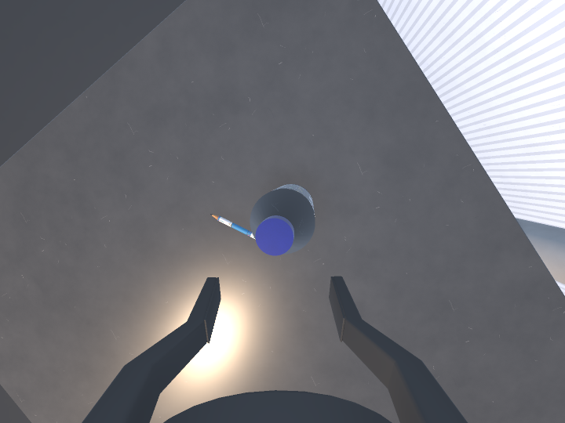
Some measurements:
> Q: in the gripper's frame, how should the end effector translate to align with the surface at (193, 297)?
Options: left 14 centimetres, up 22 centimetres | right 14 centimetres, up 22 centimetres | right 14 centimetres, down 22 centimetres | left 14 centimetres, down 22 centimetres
left 14 centimetres, down 22 centimetres
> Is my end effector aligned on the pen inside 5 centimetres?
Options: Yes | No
No
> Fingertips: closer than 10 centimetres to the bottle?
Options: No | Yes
Yes
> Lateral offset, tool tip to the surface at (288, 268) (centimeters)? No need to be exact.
right 2 centimetres
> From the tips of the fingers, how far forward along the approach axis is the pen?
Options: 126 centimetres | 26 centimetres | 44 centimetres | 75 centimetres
26 centimetres
